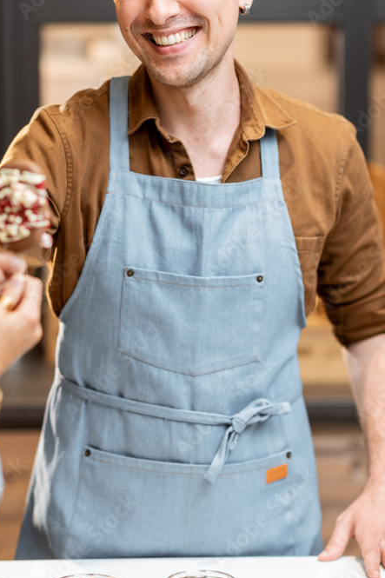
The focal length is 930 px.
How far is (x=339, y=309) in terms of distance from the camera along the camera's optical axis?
5.53 ft

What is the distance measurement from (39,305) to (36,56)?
2.57 metres

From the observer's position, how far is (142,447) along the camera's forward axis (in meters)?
1.44

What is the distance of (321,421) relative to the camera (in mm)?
3009

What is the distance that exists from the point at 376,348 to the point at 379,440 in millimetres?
176

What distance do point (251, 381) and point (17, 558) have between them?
52 centimetres

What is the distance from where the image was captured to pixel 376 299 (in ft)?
5.43

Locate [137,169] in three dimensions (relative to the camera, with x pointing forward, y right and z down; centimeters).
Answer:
(148, -9, -19)

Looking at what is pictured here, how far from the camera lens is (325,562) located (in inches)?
53.4

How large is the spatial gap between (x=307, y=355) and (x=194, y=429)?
67.0 inches

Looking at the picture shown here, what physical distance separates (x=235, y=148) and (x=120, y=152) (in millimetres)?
192

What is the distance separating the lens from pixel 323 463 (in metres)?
2.84

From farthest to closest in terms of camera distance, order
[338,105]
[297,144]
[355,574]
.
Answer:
[338,105] > [297,144] > [355,574]

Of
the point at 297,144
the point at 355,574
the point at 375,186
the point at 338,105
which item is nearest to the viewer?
the point at 355,574

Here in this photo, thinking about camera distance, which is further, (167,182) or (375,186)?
(375,186)

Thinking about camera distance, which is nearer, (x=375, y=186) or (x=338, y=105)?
(x=375, y=186)

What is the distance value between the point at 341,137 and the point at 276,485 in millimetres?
593

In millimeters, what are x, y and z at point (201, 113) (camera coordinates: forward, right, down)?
(1496, 14, -282)

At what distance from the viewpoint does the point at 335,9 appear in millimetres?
3335

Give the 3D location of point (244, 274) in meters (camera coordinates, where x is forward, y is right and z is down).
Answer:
(1.47, 0.08, -0.02)

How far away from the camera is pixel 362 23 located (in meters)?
3.35

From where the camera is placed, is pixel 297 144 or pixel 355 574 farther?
pixel 297 144

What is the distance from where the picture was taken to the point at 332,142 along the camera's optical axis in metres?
1.59
